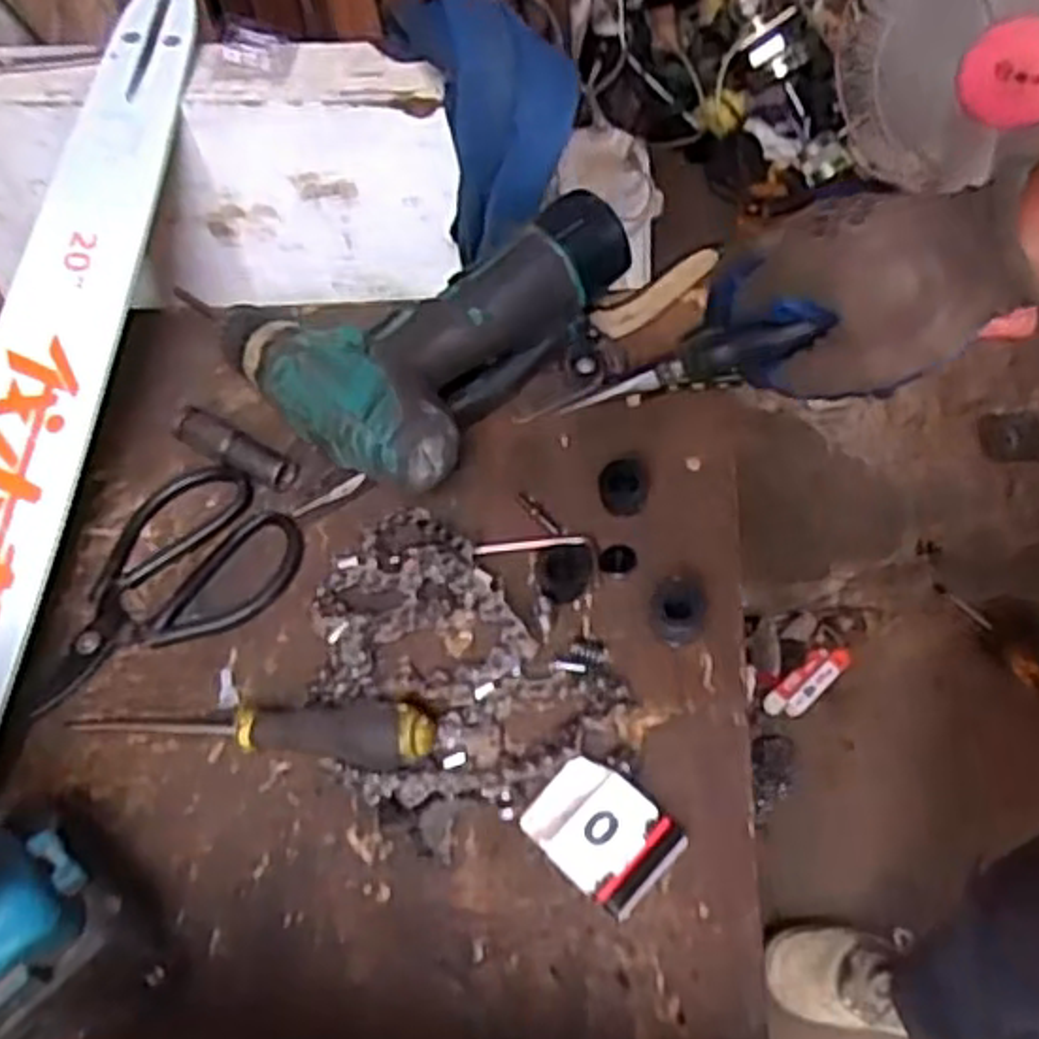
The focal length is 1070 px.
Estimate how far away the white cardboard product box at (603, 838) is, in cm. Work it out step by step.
Opposite edges: (546, 785), (658, 881)
Actual size ≈ 6.7 cm
Apparent size = √((658 − 546)² + (881 − 785)²) = 148 px
Distance = focal length × actual size / apparent size = 1070 × 6.7 / 148 = 48.4 cm
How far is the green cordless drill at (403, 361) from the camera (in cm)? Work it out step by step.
Opposite edges: (231, 365), (625, 228)
Actual size ≈ 23.3 cm
Apparent size = √((625 − 231)² + (365 − 228)²) = 417 px
Distance = focal length × actual size / apparent size = 1070 × 23.3 / 417 = 59.8 cm
